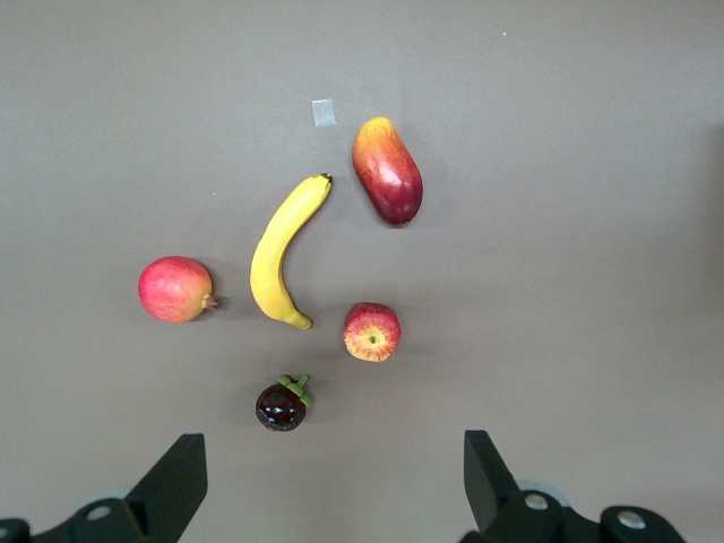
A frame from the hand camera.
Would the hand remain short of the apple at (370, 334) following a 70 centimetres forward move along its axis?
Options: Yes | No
No
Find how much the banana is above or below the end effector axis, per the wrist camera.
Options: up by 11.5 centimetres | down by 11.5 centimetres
up by 11.5 centimetres
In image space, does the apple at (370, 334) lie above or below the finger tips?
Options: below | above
above
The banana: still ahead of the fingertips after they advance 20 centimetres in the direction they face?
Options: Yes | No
Yes
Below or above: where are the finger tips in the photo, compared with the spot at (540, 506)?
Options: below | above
above
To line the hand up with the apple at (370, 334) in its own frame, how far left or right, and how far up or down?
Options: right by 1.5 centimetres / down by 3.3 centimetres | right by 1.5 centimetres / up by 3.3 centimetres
right by 1.5 centimetres / down by 3.3 centimetres
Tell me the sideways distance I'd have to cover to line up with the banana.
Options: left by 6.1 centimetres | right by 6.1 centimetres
left by 6.1 centimetres
